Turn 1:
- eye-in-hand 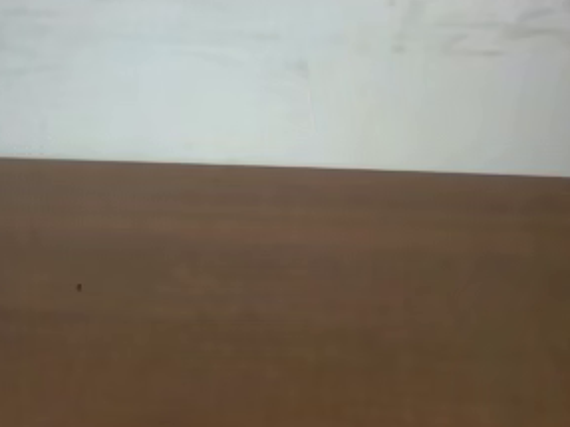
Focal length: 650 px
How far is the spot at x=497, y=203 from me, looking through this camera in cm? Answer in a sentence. From where the picture was taken, the spot at x=497, y=203 is about 55.5 cm away.
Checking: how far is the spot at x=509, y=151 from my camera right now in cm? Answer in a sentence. Looking through the camera, the spot at x=509, y=151 is about 60.3 cm away.
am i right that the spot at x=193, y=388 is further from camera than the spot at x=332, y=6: nope
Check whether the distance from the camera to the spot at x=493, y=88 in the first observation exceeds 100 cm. nope
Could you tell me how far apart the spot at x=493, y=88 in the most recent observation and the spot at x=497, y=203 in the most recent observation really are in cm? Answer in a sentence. distance from the spot at x=493, y=88 in the most recent observation to the spot at x=497, y=203 in the most recent observation is roughly 10.7 cm
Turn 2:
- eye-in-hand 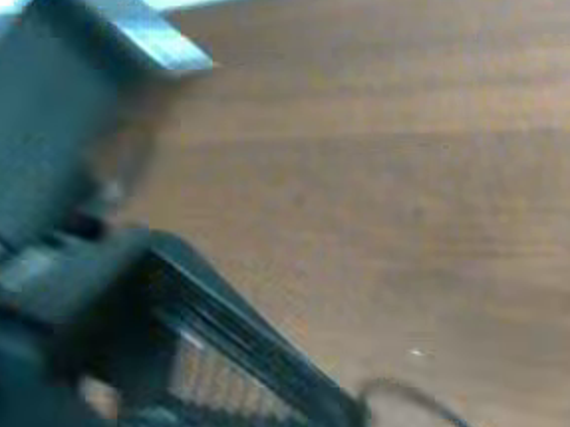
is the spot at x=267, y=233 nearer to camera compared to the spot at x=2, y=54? nope
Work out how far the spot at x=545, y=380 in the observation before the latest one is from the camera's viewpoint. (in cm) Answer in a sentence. Along the camera's viewing axis, the spot at x=545, y=380 in the observation before the latest one is 35.7 cm out.
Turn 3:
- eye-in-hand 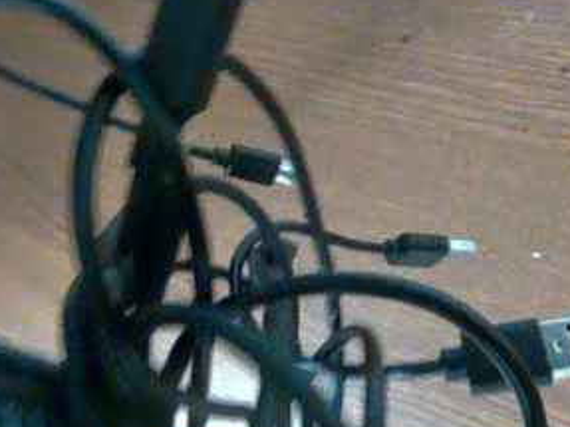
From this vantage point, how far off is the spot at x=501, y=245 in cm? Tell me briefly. The depth of the spot at x=501, y=245 is 34.8 cm.
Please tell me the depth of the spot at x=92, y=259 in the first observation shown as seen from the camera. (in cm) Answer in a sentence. The distance between the lens and the spot at x=92, y=259 in the first observation shown is 49.1 cm.
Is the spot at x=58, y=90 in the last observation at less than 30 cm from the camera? nope
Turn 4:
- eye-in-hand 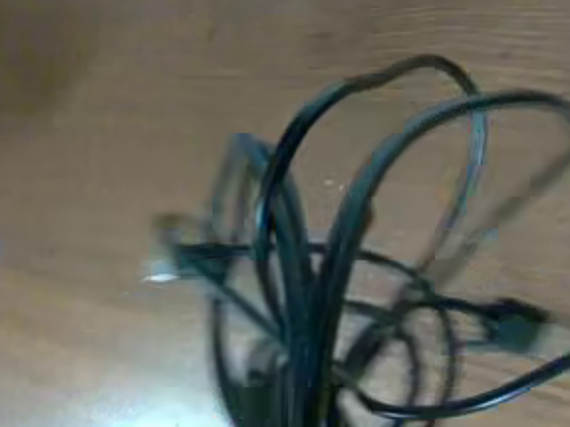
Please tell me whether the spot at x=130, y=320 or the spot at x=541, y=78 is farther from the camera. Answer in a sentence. Looking at the spot at x=130, y=320 and the spot at x=541, y=78, the one further back is the spot at x=130, y=320.
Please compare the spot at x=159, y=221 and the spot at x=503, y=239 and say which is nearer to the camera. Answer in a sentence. When the spot at x=159, y=221 and the spot at x=503, y=239 are compared by distance to the camera, the closer is the spot at x=503, y=239.
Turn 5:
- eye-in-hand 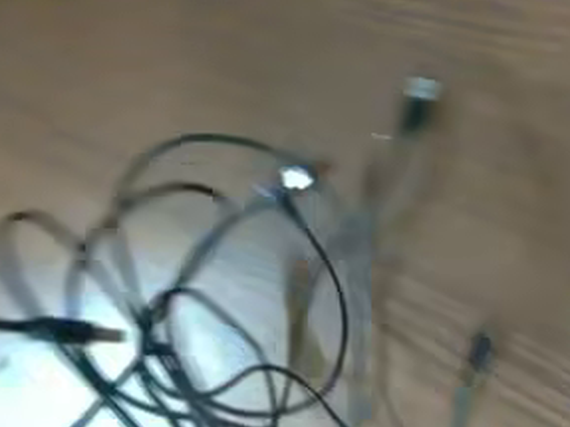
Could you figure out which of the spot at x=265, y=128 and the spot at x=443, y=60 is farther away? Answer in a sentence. From the camera's viewpoint, the farther of the spot at x=265, y=128 and the spot at x=443, y=60 is the spot at x=265, y=128.
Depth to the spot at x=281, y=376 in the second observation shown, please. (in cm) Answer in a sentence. The depth at the spot at x=281, y=376 in the second observation shown is 16.5 cm.
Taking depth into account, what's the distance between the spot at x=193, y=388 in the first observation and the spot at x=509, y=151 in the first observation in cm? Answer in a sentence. The spot at x=193, y=388 in the first observation and the spot at x=509, y=151 in the first observation sit about 38.9 cm from each other.
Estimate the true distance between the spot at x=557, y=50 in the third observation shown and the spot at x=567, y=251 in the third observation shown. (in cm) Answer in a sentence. A string stretched from the spot at x=557, y=50 in the third observation shown to the spot at x=567, y=251 in the third observation shown would measure 11.0 cm.
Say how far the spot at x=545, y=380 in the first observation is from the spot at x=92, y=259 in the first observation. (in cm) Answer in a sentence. The segment joining the spot at x=545, y=380 in the first observation and the spot at x=92, y=259 in the first observation has a length of 32.8 cm.
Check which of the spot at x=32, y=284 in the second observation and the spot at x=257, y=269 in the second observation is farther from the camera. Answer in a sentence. Comparing the spot at x=257, y=269 in the second observation and the spot at x=32, y=284 in the second observation, the more distant object is the spot at x=257, y=269 in the second observation.
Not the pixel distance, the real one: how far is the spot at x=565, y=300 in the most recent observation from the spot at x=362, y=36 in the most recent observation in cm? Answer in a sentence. The real-world distance between the spot at x=565, y=300 in the most recent observation and the spot at x=362, y=36 in the most recent observation is approximately 18.7 cm.
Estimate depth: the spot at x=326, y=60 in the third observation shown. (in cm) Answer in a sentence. In camera coordinates, the spot at x=326, y=60 in the third observation shown has a depth of 43.8 cm.
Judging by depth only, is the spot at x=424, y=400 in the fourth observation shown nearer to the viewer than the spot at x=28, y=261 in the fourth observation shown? yep
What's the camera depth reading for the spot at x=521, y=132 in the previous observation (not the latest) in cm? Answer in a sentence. The distance between the lens and the spot at x=521, y=132 in the previous observation (not the latest) is 36.6 cm.
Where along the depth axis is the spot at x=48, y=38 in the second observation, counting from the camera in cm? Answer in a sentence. Seen from the camera, the spot at x=48, y=38 in the second observation lies at a depth of 10.1 cm.
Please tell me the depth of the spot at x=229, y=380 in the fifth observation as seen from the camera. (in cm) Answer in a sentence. The distance between the lens and the spot at x=229, y=380 in the fifth observation is 43.8 cm.
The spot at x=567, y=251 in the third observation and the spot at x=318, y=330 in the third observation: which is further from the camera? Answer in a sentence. Comparing how far the spot at x=567, y=251 in the third observation and the spot at x=318, y=330 in the third observation are from the camera, the farther is the spot at x=318, y=330 in the third observation.
